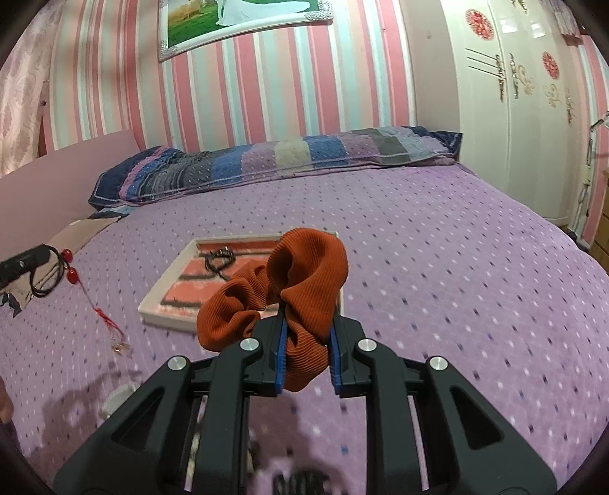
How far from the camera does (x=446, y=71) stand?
848 millimetres

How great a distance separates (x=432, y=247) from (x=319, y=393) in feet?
1.171

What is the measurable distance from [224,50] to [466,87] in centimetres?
160.1

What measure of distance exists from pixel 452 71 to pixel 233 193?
4.226 feet

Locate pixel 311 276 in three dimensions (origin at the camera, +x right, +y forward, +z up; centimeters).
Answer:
(0.3, 8.9, -1.3)

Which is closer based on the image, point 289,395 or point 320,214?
point 289,395

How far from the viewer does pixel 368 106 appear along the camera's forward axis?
4.676 feet

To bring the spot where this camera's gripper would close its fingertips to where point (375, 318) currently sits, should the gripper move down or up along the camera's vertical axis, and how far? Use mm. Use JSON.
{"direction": "down", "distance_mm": 70}

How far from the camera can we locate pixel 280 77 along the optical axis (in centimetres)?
134.5

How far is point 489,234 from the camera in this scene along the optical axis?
0.428m

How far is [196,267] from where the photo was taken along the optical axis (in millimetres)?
465

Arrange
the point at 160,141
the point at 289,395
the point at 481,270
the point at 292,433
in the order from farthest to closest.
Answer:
1. the point at 160,141
2. the point at 481,270
3. the point at 289,395
4. the point at 292,433

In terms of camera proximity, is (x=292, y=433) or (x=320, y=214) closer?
(x=292, y=433)

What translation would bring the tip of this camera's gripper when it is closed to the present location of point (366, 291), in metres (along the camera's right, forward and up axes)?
(0.098, 0.228, -0.041)

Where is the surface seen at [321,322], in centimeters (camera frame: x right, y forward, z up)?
(0.7, 8.5, -3.0)

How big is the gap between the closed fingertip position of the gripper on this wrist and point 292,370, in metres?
0.049

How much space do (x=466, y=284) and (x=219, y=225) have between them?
62.7 cm

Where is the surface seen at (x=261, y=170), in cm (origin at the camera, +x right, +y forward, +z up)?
(-19.2, 103.5, 33.2)

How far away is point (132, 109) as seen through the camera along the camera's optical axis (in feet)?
4.544

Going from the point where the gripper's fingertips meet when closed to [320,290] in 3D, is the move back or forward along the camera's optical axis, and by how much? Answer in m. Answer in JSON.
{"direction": "back", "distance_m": 0.043}

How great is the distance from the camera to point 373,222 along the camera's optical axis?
55.5cm

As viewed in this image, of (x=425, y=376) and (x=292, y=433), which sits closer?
(x=425, y=376)

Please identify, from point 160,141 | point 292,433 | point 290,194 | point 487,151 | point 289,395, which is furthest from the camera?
point 160,141

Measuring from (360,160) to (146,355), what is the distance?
3.471 feet

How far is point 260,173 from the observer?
1.035m

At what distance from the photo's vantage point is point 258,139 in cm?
157.1

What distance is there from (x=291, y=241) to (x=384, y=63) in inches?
71.42
